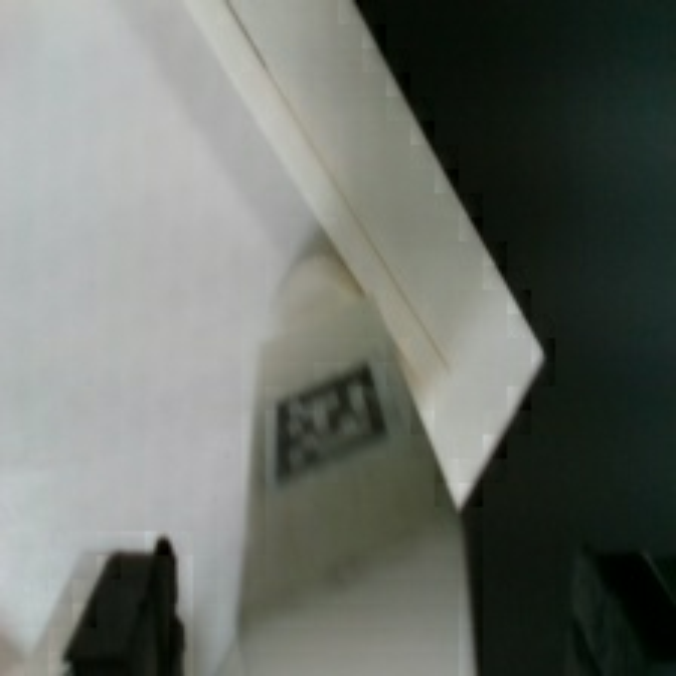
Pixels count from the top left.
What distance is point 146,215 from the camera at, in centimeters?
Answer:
14.5 cm.
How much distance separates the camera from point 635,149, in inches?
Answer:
6.5 in.
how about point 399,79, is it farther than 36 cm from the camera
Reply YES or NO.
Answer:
NO.
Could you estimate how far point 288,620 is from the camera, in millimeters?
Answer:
70 mm.
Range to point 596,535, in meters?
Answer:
0.188 m.
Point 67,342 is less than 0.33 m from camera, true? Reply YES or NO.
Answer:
YES.
